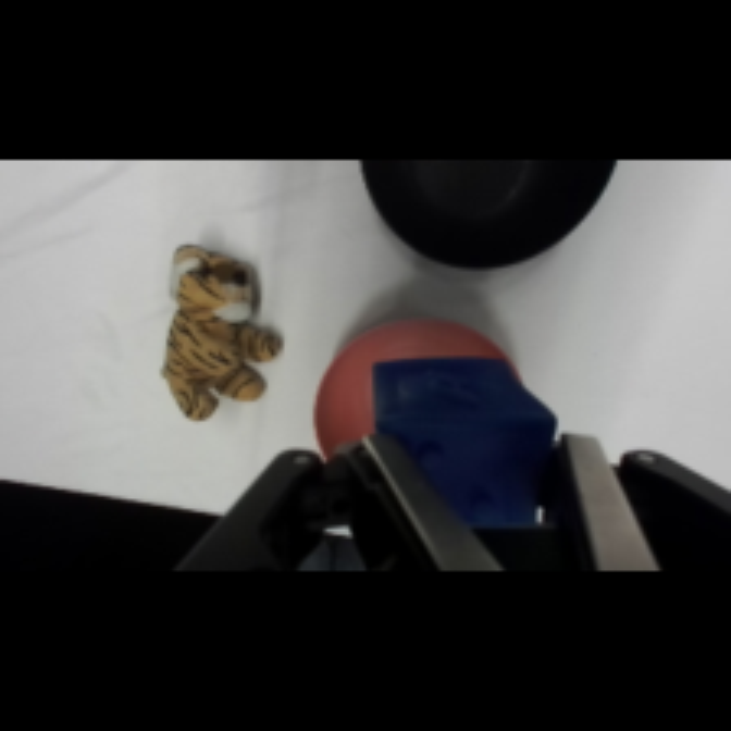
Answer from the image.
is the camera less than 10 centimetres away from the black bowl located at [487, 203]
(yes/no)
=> no
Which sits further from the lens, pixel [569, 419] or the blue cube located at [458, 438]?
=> pixel [569, 419]
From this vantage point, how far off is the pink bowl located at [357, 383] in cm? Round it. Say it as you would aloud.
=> thirty-six centimetres
